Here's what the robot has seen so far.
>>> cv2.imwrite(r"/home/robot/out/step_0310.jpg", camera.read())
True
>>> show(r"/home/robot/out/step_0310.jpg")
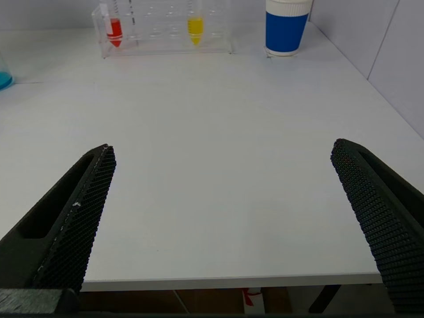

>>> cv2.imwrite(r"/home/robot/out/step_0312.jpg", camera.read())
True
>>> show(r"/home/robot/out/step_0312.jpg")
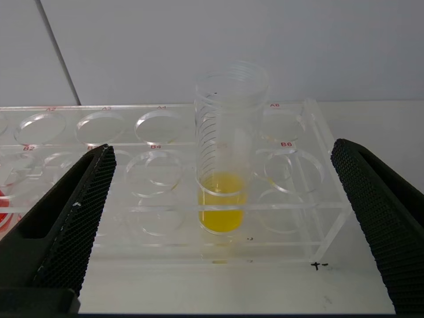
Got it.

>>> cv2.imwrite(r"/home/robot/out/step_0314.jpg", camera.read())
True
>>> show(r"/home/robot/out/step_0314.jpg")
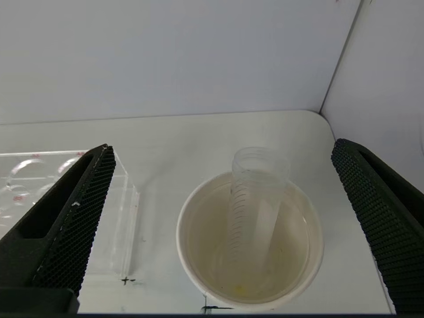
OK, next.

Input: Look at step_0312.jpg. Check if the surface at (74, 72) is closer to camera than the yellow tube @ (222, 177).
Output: No
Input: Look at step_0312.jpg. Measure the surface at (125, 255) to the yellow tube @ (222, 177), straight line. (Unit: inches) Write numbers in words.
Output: Three inches
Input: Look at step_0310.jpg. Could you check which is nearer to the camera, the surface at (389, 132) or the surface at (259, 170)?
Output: The surface at (259, 170)
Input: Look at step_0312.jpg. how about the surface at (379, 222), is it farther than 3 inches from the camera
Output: Yes
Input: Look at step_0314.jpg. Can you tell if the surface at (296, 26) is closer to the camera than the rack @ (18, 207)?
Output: No
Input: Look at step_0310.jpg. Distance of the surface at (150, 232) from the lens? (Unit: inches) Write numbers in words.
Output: Nine inches
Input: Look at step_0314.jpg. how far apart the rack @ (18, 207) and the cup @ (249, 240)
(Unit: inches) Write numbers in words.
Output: Six inches
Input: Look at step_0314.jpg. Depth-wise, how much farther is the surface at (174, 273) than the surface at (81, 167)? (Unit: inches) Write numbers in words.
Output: Five inches
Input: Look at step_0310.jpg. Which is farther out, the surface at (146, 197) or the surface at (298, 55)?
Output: The surface at (298, 55)
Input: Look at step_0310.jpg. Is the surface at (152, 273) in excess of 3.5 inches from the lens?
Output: Yes
